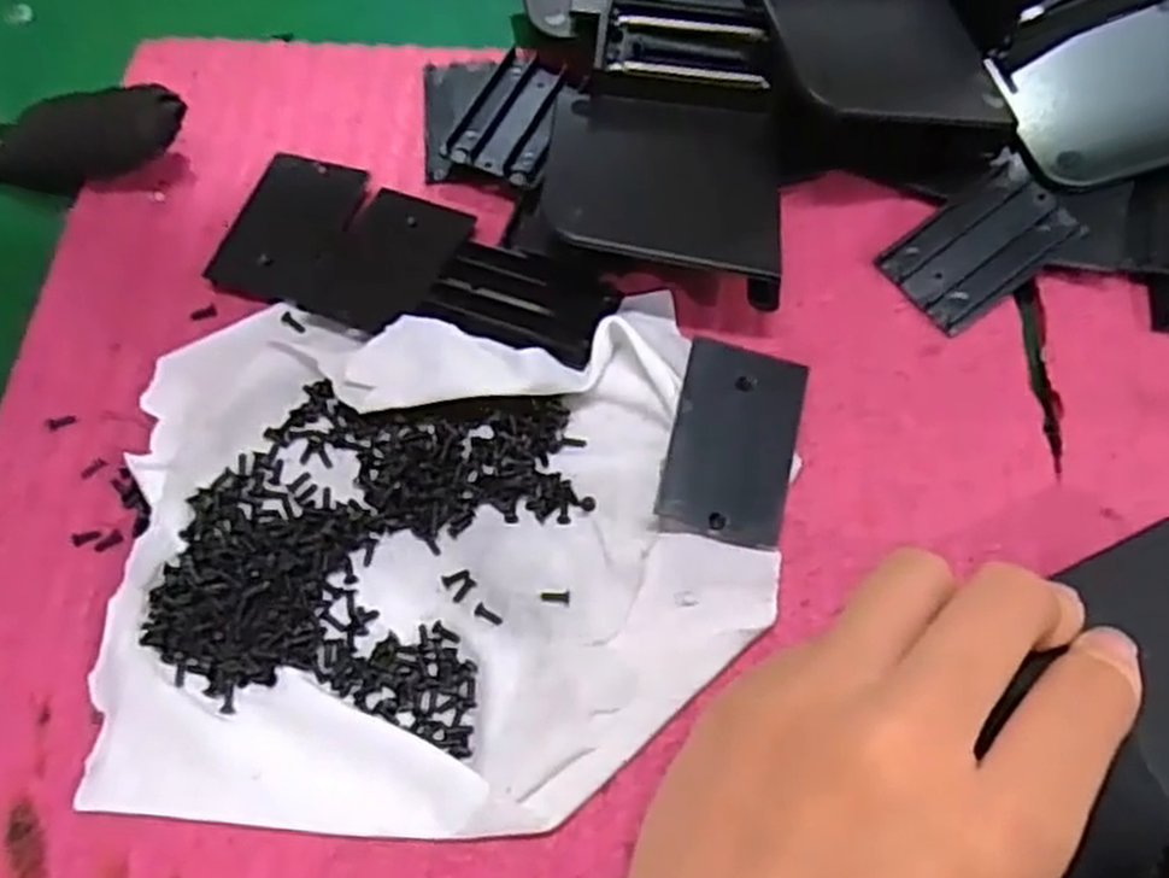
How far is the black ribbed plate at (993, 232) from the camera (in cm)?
30.7
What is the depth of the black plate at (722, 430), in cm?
27.7
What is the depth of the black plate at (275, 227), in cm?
31.9
